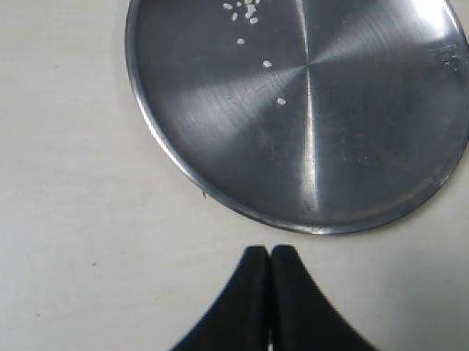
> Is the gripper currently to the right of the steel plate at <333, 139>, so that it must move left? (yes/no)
No
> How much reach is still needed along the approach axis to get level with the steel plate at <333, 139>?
14 cm
